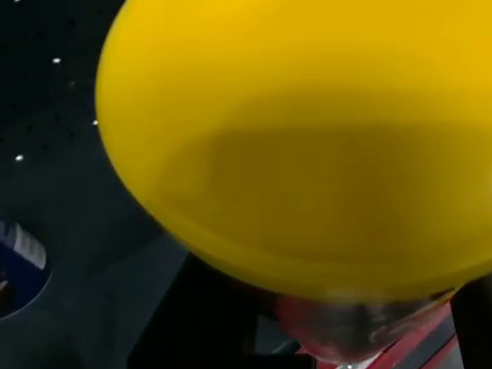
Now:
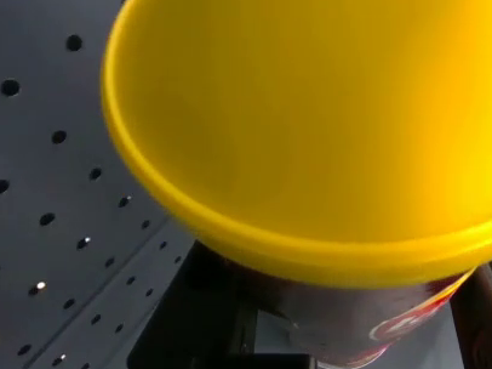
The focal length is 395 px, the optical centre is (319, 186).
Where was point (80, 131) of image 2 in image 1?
out of view
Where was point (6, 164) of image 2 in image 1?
out of view
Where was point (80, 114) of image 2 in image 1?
out of view
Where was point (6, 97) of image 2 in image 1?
out of view
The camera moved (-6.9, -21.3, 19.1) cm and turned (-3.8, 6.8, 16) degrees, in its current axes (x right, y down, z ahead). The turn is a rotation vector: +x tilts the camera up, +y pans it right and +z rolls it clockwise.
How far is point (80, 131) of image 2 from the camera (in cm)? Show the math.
In image 1: out of view, so can't triangulate
Estimated depth ≈ 17.3 cm
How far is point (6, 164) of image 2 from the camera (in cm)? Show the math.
In image 1: out of view, so can't triangulate
Estimated depth ≈ 15.4 cm
